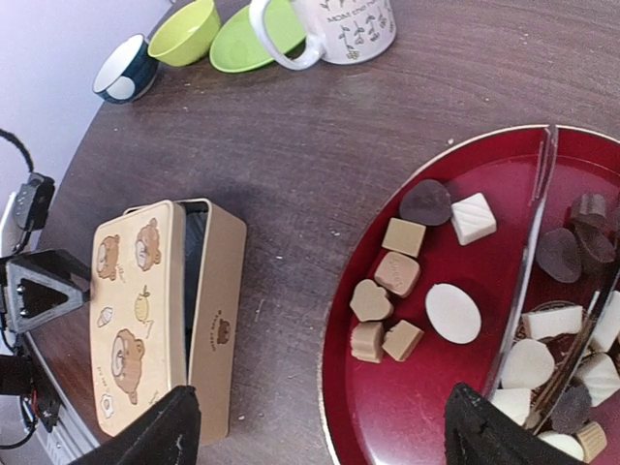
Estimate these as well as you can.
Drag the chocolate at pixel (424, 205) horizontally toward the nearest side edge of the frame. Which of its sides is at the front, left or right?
right

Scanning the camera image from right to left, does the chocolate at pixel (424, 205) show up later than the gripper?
no

